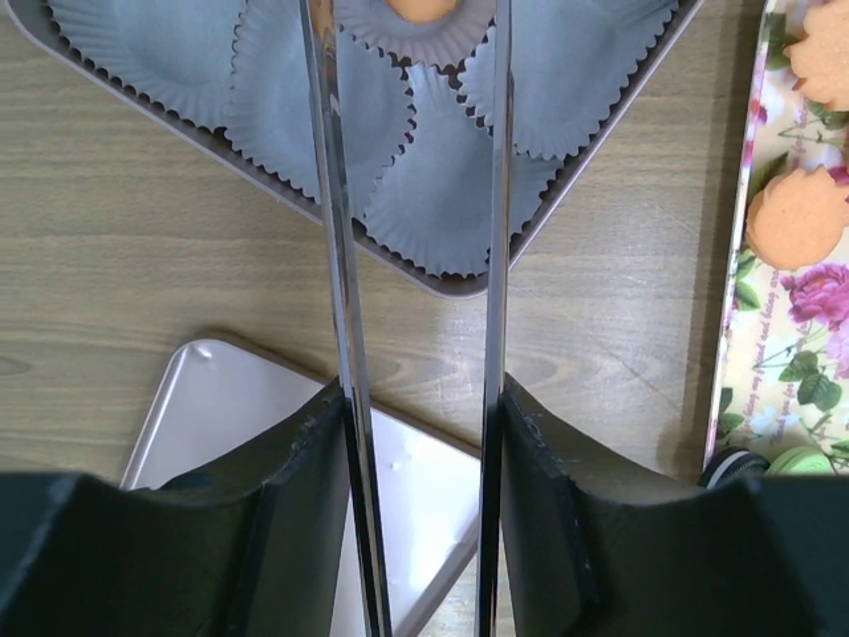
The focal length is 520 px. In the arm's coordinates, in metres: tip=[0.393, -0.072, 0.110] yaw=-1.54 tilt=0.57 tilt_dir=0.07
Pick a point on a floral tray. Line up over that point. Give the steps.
Floral tray: at (783, 370)
Going straight down, the gripper lands at: (430, 296)
Error right in the image ≈ 0.171 m
Error up in the image ≈ -0.037 m
Image right, in the arm's axes = (cos(yaw), sin(yaw)) = (cos(-1.54), sin(-1.54)) = (0.031, -1.000)
Image up, in the arm's axes = (-sin(yaw), cos(yaw)) = (1.000, 0.031)
Move = error right × image right + error up × image up = 0.171 × (0.031, -1.000) + (-0.037) × (1.000, 0.031) = (-0.032, -0.172) m
New position = tip + move = (0.393, -0.072) + (-0.032, -0.172) = (0.361, -0.244) m
Length of the move = √((-0.032)² + (-0.172)²) = 0.175 m
Lined up before moving (within 0.02 m)? 0.175 ≥ 0.02, so no
